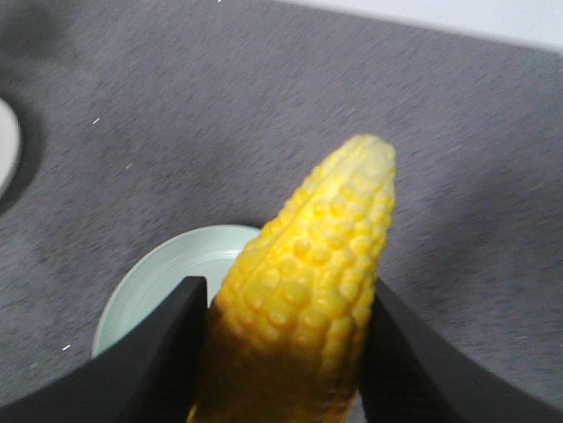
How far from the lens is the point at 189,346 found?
0.100m

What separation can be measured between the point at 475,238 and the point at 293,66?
0.870 ft

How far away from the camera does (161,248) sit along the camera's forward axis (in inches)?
15.60

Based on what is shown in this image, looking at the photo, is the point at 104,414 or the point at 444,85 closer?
the point at 104,414

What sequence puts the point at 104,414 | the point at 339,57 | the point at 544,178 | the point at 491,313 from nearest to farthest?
1. the point at 104,414
2. the point at 491,313
3. the point at 544,178
4. the point at 339,57

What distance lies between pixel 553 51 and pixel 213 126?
356 millimetres

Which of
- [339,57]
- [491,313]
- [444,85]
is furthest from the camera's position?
[339,57]

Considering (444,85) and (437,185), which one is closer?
(437,185)

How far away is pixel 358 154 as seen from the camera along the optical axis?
110 mm

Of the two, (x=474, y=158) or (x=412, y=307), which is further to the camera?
(x=474, y=158)

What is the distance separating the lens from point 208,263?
39.8 cm

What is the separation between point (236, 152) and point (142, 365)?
392 mm

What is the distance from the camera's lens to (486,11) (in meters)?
0.457

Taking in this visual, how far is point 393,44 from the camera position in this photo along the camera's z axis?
1.608ft

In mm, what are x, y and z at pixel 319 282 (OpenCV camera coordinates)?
(8, 15, 96)

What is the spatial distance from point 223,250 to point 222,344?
317 mm

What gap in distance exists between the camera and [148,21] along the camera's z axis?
0.576 meters

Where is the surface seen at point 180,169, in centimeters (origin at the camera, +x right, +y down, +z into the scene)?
(-10.3, -4.3, 46.1)

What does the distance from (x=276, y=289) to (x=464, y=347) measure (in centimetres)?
29.9

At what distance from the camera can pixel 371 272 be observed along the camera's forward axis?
10.3 cm

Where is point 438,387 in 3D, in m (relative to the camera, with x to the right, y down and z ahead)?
(0.025, 0.028, 0.073)

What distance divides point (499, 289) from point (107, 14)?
1.875ft

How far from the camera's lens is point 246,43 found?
528 millimetres
